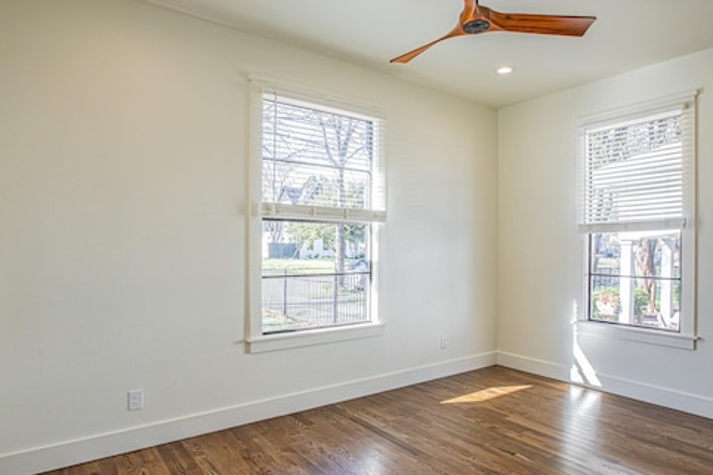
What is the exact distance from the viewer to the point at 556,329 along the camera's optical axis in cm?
464

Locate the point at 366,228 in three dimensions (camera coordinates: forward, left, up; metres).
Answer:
(4.19, -0.08, 0.07)

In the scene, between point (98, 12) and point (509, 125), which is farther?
point (509, 125)

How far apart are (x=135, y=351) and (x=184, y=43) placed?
6.73 feet

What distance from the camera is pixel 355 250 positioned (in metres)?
4.10

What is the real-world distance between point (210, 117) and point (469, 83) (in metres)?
2.50

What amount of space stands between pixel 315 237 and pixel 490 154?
2.47 meters

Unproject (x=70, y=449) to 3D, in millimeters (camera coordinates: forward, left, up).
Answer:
(2647, 1686, -1247)

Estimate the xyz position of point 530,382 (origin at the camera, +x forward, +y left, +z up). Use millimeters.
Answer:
(4493, -1689, -1416)

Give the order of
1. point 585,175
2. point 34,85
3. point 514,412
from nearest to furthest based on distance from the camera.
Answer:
point 34,85 < point 514,412 < point 585,175

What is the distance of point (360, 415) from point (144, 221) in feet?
6.97

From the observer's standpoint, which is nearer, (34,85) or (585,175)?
(34,85)

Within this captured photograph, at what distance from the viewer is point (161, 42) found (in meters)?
3.06

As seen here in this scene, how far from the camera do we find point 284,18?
323 centimetres

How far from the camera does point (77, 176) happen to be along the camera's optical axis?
2735 mm

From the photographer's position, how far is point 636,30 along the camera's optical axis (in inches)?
133

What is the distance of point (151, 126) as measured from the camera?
299cm

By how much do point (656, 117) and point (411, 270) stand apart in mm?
2437

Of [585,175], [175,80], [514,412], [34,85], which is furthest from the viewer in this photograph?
[585,175]

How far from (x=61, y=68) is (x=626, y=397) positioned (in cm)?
490

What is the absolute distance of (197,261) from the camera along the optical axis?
3.15m

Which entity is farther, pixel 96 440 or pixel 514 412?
pixel 514 412

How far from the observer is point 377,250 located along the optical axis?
419 cm
